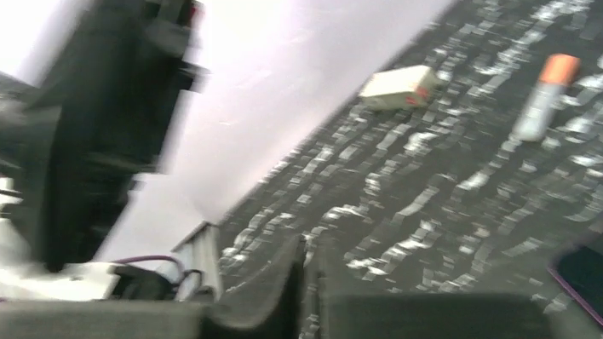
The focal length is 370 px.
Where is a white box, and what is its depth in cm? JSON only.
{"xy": [399, 88], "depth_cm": 54.9}
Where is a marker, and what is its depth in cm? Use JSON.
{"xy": [559, 70], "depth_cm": 39.7}
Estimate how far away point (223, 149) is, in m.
0.697
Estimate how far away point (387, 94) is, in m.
0.565
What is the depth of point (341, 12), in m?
0.675
